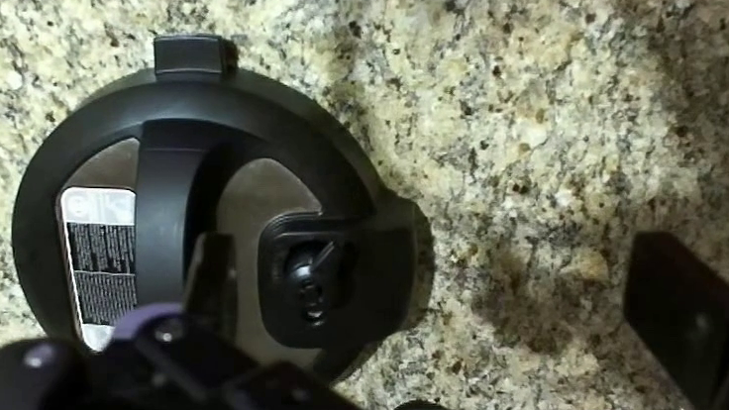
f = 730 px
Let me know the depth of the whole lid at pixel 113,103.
About 37.7 centimeters.
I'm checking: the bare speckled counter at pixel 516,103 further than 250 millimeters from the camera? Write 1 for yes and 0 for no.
1
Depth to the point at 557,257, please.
About 45.0 centimeters.
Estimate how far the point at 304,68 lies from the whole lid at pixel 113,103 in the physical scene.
About 10.6 centimeters.
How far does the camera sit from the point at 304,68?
About 40.4 centimeters.
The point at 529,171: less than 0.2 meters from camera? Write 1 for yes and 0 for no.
0
